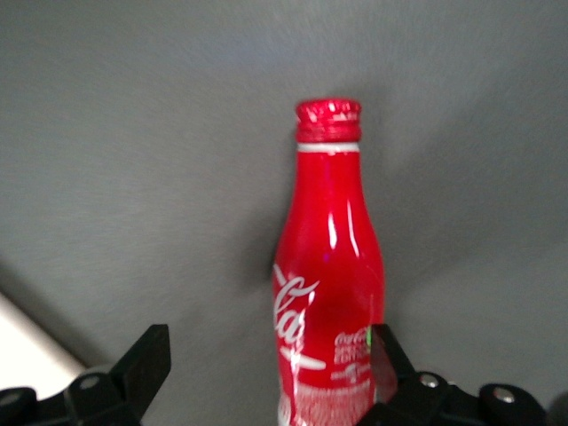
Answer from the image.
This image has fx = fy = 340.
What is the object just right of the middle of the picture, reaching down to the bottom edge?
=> It is a red Coca-Cola bottle.
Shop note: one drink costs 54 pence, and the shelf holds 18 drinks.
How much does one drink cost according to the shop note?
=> One drink costs 54 pence.
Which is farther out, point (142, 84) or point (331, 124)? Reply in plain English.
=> My answer is point (142, 84).
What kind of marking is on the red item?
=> White cursive lettering
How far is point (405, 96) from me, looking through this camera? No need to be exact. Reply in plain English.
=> Point (405, 96) sits about 17 centimeters away.
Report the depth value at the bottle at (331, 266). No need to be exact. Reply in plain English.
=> 14 centimeters, roughly.
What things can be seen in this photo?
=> Red bottle, black gripper fingers, grey surface
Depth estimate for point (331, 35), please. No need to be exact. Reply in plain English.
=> Approximately 16 centimeters.
